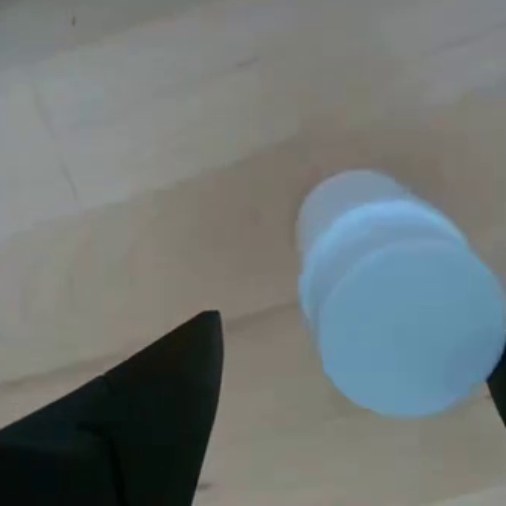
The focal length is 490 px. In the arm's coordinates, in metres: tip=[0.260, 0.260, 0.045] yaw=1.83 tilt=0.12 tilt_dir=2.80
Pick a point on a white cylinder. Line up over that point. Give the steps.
White cylinder: at (404, 300)
Going straight down, the gripper lands at: (347, 323)
Gap right in the picture ≈ 0.006 m
Gap up in the picture ≈ 0.015 m
Picture right, in the arm's axes = (cos(yaw), sin(yaw)) = (cos(1.83), sin(1.83)) = (-0.256, 0.967)
Picture up, in the arm's axes = (-sin(yaw), cos(yaw)) = (-0.967, -0.256)
Move = gap right × picture right + gap up × picture up = 0.006 × (-0.256, 0.967) + 0.015 × (-0.967, -0.256) = (-0.016, 0.002) m
Target = tip + move = (0.260, 0.260) + (-0.016, 0.002) = (0.244, 0.262) m
Length of the move = √((-0.016)² + 0.002²) = 0.016 m
Already lined up (within 0.02 m)? 0.016 < 0.02, so yes
